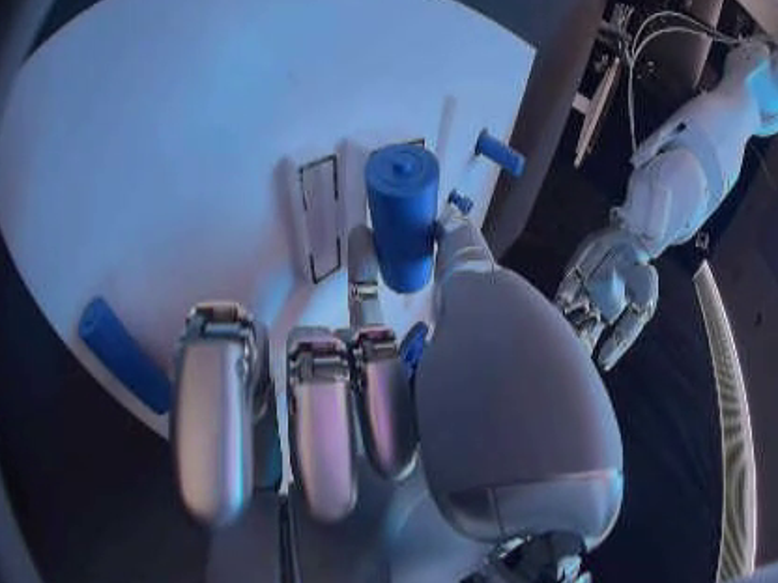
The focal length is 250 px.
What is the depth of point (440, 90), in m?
0.139
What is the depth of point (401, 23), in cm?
9.4
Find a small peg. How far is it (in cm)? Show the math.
Location: (500, 152)
Endpoints: (477, 140), (523, 169)
Apparent size = sqrt((523 - 477)^2 + (169 - 140)^2) = 54 px
True size ≈ 4.5 cm
Distance = focal length * true size / apparent size = 250 * 4.5 / 54 = 20.8 cm
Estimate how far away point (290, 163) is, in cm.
9.4
